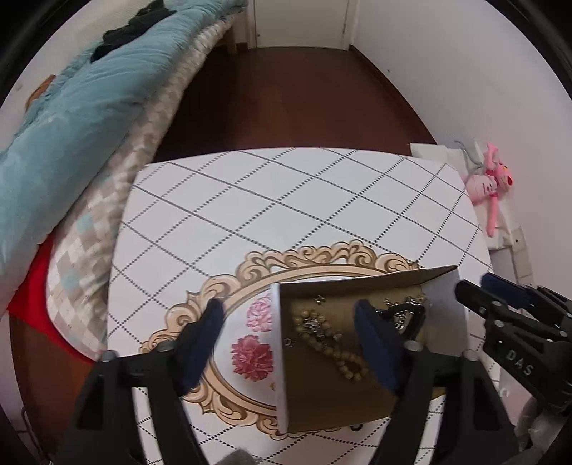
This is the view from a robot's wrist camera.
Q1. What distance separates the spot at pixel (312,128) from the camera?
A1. It's roughly 93.2 cm from the lens.

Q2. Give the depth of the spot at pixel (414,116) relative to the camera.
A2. 94.2 cm from the camera.

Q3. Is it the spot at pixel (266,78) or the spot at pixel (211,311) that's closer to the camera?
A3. Looks like the spot at pixel (211,311).

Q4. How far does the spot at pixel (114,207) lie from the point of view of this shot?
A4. Maybe 26.7 cm.

